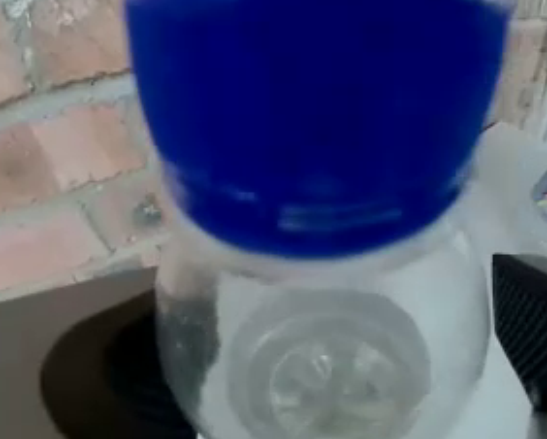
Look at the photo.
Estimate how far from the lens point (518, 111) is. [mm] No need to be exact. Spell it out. Three hundred ninety-three millimetres
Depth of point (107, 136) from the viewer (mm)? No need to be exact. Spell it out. One hundred sixty-nine millimetres
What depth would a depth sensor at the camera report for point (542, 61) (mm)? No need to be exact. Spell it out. Three hundred thirty-three millimetres
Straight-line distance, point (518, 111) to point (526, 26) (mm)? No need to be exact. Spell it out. One hundred eighty-four millimetres
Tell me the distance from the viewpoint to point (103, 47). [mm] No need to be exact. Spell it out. One hundred thirty-five millimetres
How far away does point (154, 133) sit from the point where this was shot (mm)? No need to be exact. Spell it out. One hundred seventy-six millimetres
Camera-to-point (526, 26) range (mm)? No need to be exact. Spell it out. Two hundred fifty-six millimetres
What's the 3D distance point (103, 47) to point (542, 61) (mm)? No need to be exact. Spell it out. Six hundred thirty-nine millimetres
